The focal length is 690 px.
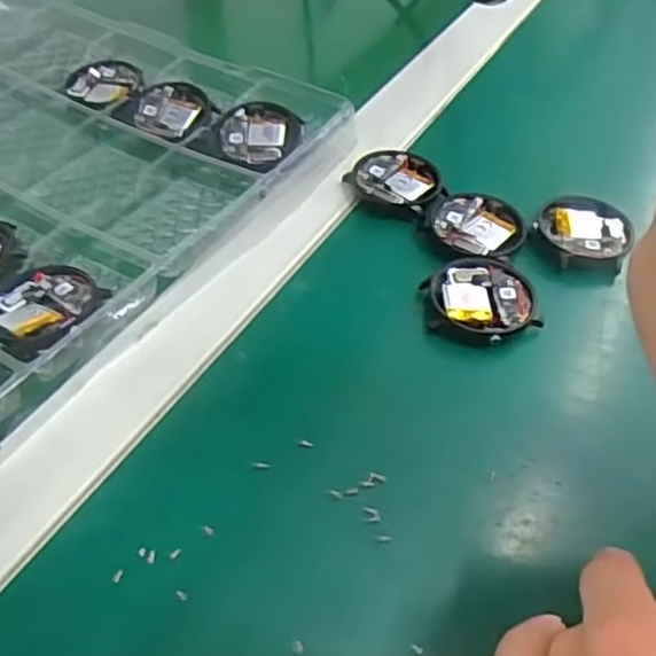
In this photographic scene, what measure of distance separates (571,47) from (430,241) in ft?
1.475

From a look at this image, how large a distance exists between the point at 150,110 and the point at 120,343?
0.167 m

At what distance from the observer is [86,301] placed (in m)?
0.284

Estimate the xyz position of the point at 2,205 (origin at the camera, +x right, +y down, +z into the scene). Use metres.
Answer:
(-0.162, -0.061, 0.342)

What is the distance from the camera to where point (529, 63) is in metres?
0.678

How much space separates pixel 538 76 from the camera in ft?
2.262

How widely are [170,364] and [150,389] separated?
14mm

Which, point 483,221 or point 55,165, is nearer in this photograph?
point 483,221

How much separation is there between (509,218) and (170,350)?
173 mm

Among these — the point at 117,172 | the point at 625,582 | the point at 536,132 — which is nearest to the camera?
the point at 625,582

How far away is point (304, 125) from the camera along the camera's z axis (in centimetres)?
37.3

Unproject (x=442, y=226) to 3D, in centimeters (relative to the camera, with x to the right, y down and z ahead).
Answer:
(5.4, -4.8, 32.5)

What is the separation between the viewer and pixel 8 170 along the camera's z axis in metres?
0.368

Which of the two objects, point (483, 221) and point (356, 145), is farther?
point (356, 145)

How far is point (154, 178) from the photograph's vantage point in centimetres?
35.9

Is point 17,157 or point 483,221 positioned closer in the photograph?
point 483,221

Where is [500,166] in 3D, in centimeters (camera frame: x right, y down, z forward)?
(19.3, -18.0, 76.7)

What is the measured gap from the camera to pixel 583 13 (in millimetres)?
634

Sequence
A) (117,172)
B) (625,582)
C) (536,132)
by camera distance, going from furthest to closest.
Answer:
(536,132) → (117,172) → (625,582)

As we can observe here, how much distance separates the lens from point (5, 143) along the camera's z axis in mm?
386

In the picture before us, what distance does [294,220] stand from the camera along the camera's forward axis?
336mm

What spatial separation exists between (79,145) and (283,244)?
0.142 meters

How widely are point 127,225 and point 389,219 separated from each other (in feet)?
0.416
